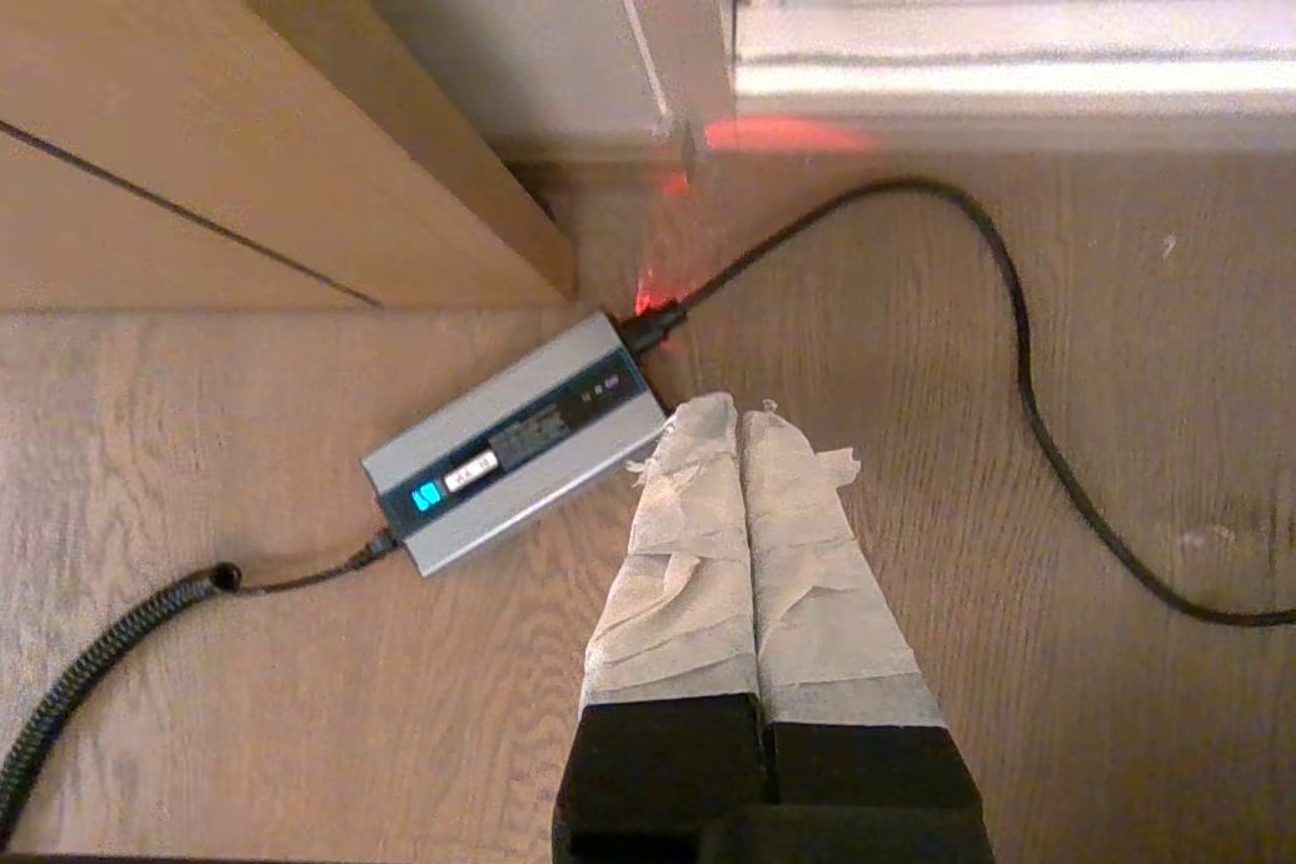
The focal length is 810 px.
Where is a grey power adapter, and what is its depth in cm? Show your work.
Location: (513, 464)
Edges: (386, 524), (640, 368)
Size in pixels = sqrt((640 - 386)^2 + (524 - 368)^2) = 298 px
True size: about 22.3 cm
Distance = focal length * true size / size in pixels = 810 * 22.3 / 298 = 60.6 cm
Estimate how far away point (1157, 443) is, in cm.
58.0
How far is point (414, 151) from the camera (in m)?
0.360
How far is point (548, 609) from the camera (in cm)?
64.0
